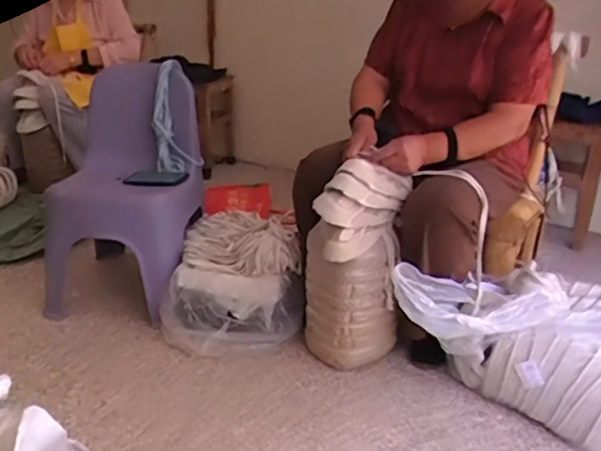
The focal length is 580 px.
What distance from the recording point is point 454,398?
3.974ft

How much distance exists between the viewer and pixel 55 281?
53.68 inches

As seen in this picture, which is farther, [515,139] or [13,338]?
[13,338]

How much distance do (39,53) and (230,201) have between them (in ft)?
2.785

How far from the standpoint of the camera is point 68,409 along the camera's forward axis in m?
1.144

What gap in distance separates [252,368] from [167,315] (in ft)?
0.753

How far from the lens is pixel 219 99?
245.6 centimetres

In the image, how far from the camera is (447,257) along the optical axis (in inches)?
46.61

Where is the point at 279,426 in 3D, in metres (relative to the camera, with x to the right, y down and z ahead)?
(-0.040, 0.386, 1.116)

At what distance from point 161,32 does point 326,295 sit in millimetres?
1915

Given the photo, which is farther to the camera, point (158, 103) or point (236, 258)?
point (158, 103)

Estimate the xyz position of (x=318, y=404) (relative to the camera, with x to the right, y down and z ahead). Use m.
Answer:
(0.036, 0.360, 1.170)

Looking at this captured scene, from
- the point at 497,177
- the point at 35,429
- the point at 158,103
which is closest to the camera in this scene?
the point at 35,429

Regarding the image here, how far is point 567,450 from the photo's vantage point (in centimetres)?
107.5

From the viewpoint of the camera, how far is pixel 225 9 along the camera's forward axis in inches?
93.59

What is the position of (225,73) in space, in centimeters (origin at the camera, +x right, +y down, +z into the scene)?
(-31.9, -64.3, 245.8)

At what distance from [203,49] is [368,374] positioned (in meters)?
1.756

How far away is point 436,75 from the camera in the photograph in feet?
4.094

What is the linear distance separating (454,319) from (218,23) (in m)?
1.814

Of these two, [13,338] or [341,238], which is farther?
[13,338]

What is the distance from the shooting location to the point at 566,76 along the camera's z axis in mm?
1368

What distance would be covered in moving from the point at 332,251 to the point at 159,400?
0.462 m

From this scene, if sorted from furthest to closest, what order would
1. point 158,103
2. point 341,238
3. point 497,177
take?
point 158,103 > point 497,177 > point 341,238
